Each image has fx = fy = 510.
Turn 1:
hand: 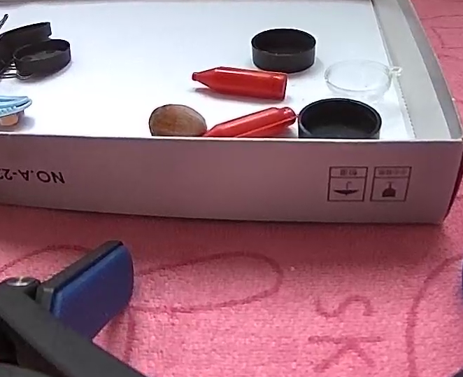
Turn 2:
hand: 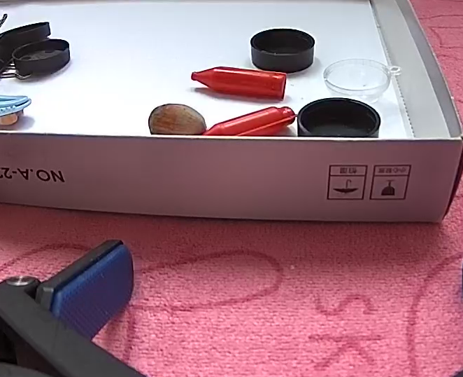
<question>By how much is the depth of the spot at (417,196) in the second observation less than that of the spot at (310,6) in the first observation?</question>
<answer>6.2 inches</answer>
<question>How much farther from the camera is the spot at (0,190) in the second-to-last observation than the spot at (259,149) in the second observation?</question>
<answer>1.0 inches</answer>
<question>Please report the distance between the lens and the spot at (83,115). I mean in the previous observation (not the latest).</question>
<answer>9.2 inches</answer>
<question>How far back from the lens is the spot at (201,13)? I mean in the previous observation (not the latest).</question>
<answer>12.6 inches</answer>
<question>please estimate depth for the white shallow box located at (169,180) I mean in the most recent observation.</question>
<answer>6.6 inches</answer>
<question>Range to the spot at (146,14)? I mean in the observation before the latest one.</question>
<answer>12.7 inches</answer>
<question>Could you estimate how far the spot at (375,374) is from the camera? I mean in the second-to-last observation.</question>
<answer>5.2 inches</answer>
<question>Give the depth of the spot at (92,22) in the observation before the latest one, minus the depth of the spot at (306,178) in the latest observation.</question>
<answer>6.1 inches</answer>
